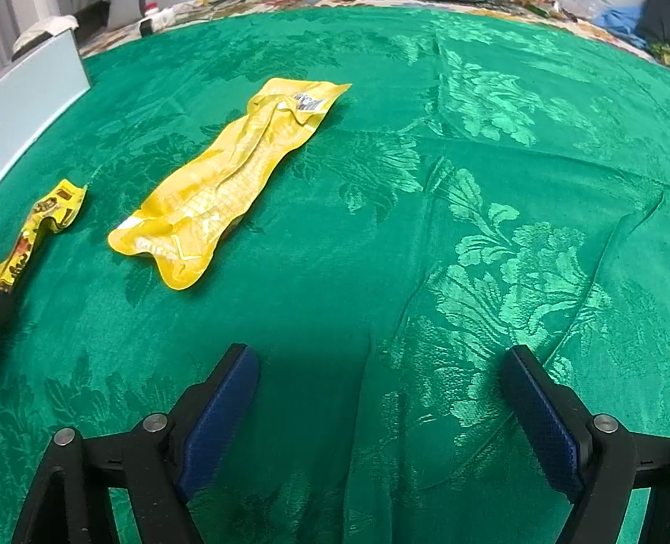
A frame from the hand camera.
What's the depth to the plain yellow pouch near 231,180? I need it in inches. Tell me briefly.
Its depth is about 6.1 inches.
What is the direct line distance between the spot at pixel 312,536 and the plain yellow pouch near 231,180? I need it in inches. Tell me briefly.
~5.7 inches
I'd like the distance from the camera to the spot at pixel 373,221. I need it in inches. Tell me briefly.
It's about 5.9 inches away.
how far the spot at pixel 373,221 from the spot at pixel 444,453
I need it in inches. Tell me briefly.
The distance is about 3.8 inches.
